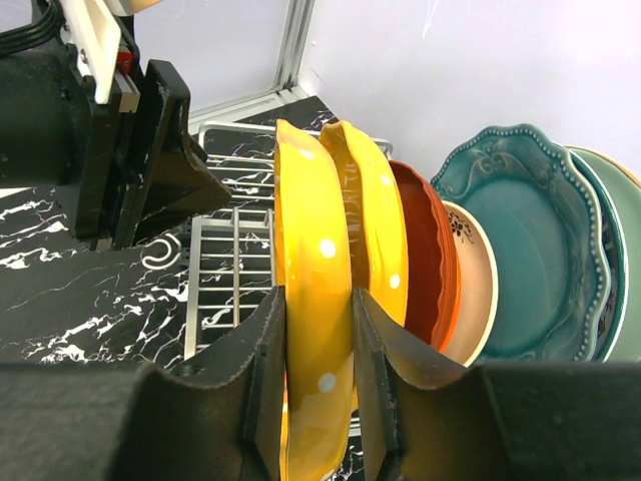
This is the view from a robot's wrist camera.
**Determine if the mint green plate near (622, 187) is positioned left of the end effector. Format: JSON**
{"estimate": false}

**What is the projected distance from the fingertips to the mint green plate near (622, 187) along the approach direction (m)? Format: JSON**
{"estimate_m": 0.099}

